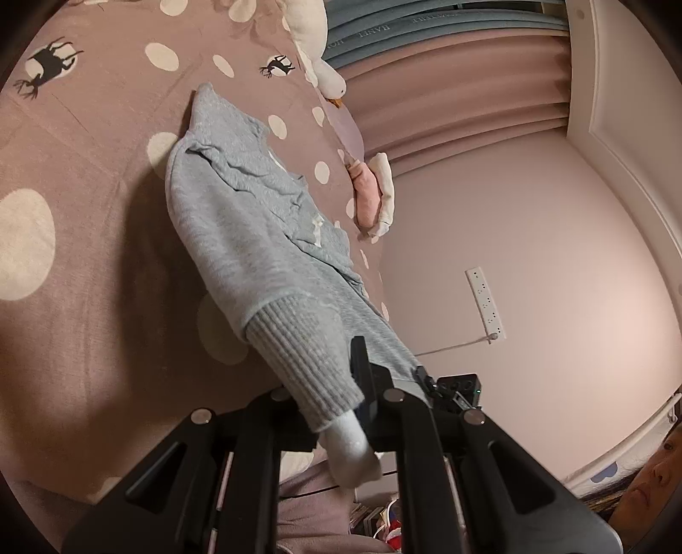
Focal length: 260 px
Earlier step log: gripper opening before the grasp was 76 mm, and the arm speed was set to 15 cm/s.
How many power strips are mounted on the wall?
Just one
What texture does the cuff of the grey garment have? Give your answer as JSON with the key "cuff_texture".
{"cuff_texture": "ribbed"}
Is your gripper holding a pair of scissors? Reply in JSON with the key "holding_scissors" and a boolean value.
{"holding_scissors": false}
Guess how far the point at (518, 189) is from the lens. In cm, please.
133.4 cm
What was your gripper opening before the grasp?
Your gripper opening before the grasp was 76 mm.
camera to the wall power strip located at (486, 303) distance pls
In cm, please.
119.7 cm
